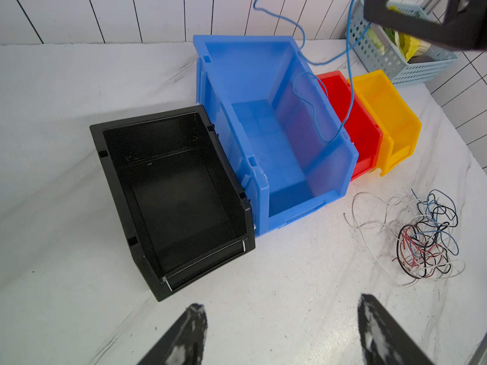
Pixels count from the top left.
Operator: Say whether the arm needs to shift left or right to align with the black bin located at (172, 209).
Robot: left
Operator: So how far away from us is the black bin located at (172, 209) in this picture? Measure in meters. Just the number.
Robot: 0.284
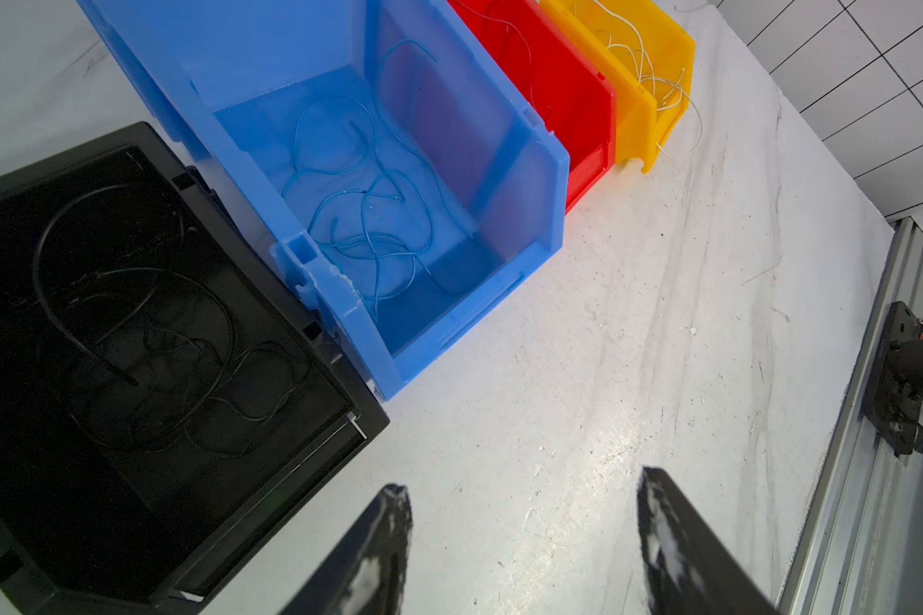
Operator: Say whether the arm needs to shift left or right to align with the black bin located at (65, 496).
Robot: left
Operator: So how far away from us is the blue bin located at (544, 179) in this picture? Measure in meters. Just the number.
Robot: 0.227
